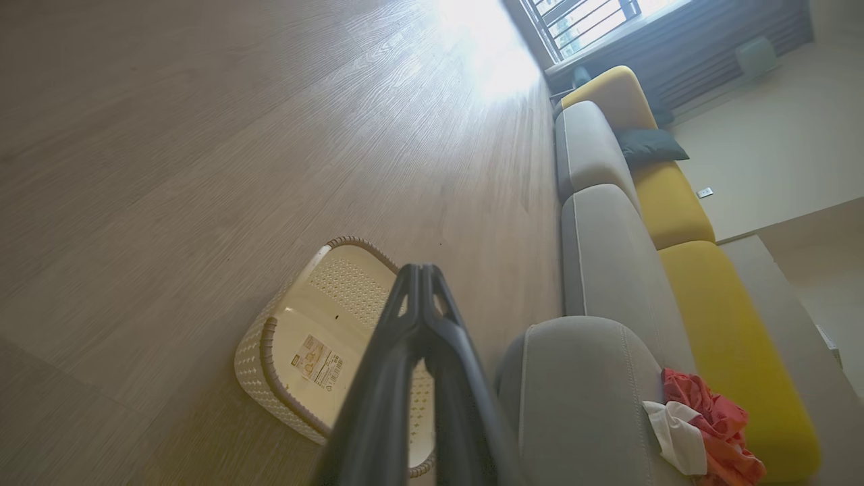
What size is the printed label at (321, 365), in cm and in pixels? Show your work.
Real size ≈ 7.6 cm
Endpoints: (298, 350), (338, 376)
Size in pixels = √((338 - 298)² + (376 - 350)²) = 48 px
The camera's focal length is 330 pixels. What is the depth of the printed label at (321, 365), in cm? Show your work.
Distance from the camera = focal length · real size / size in pixels = 330 · 7.6 / 48 = 52.2 cm
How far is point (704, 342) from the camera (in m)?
1.428
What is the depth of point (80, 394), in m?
0.316
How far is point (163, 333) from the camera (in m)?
0.389
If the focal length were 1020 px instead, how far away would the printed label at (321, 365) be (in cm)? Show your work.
Distance from the camera = focal length · real size / size in pixels = 1020 · 7.6 / 48 = 161.5 cm
